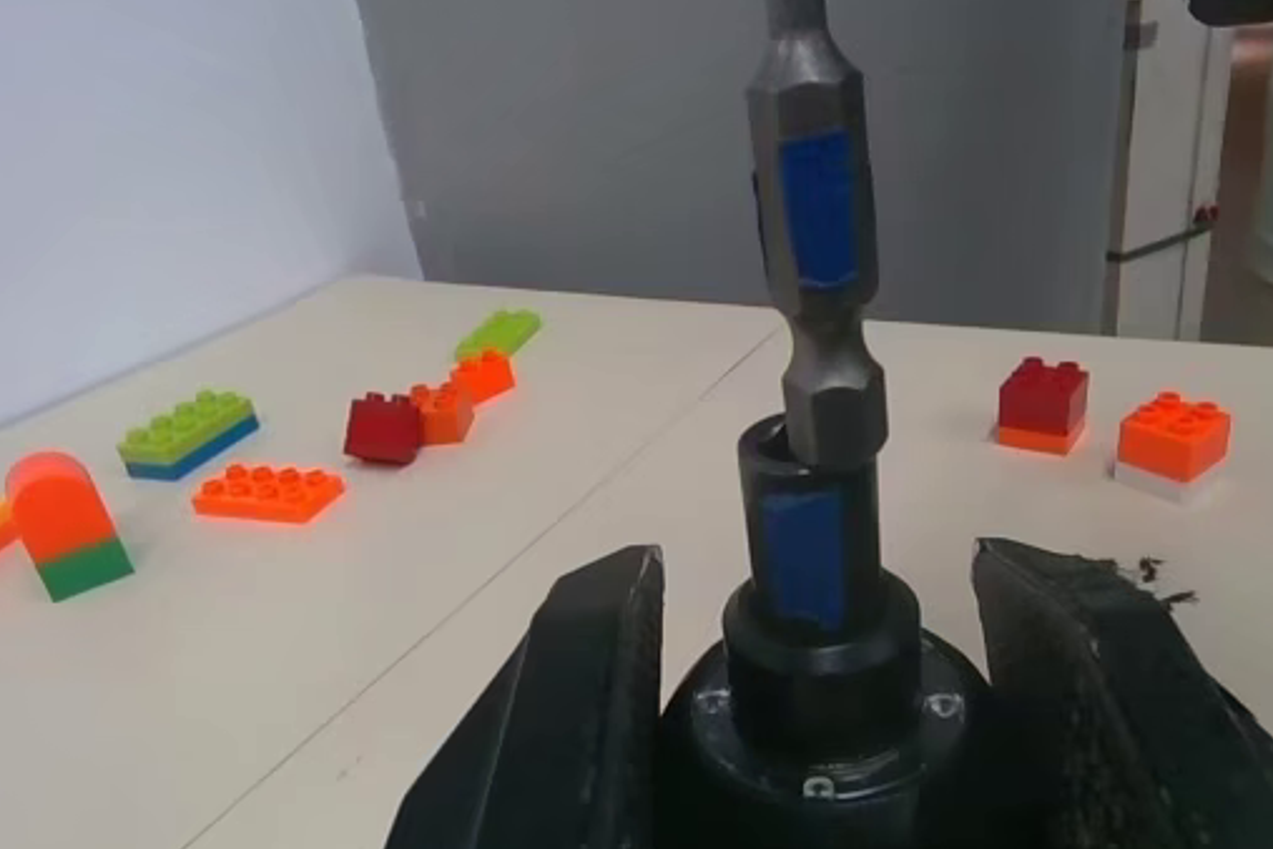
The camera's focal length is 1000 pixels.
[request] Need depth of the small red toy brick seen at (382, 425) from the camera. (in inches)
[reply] 17.7 inches or so.
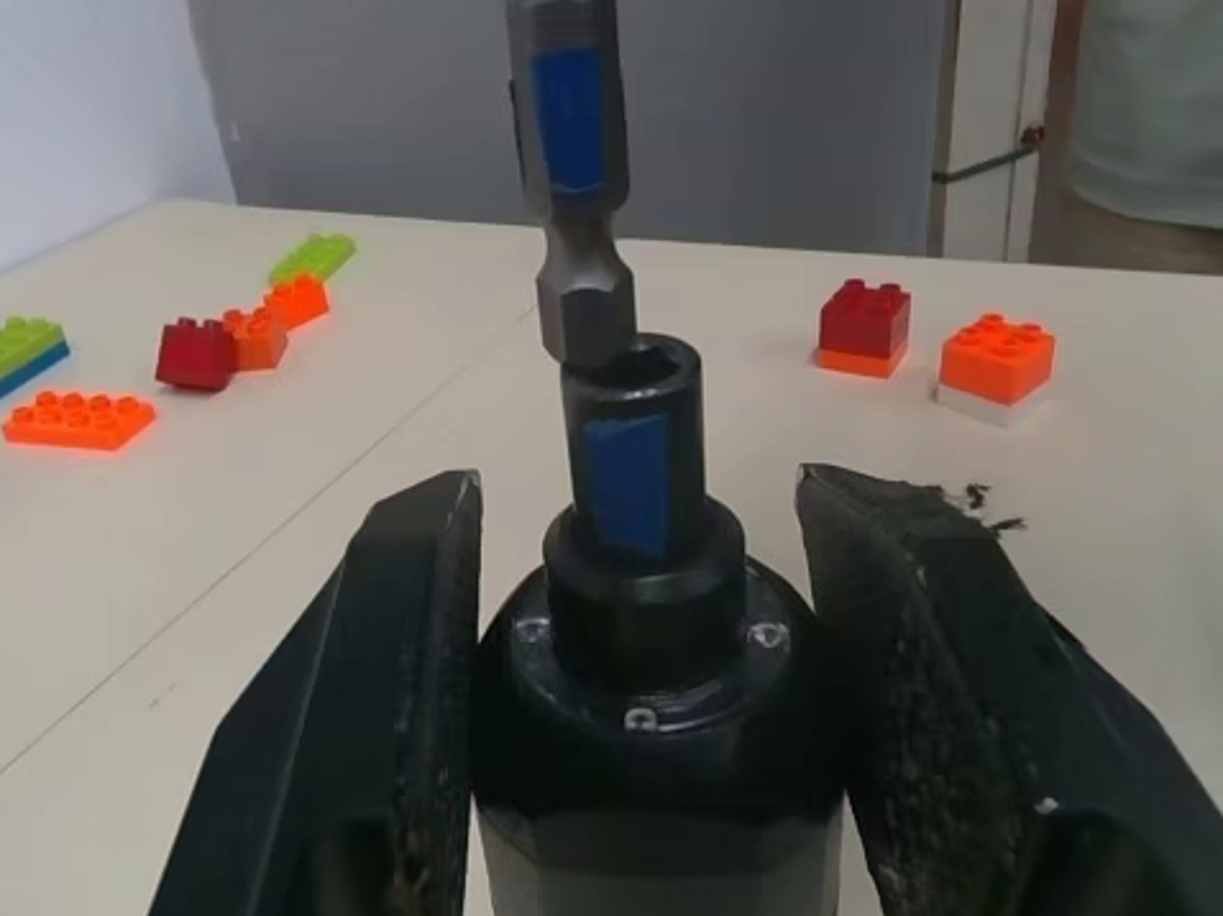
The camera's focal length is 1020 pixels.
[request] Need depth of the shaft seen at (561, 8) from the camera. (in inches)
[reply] 2.7 inches or so.
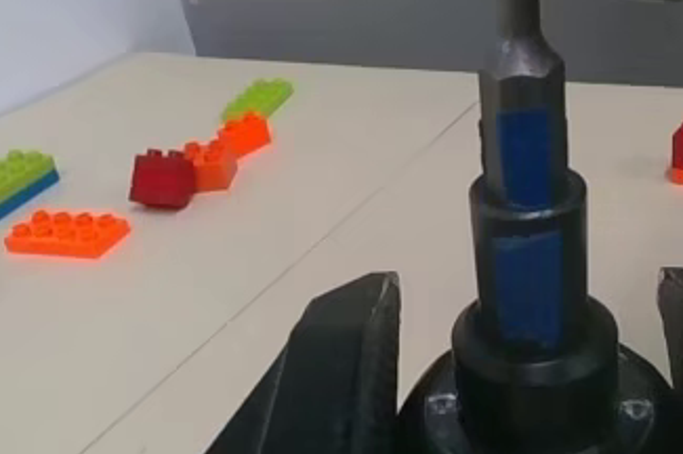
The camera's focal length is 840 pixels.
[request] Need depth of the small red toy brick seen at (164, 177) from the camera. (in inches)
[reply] 17.7 inches or so.
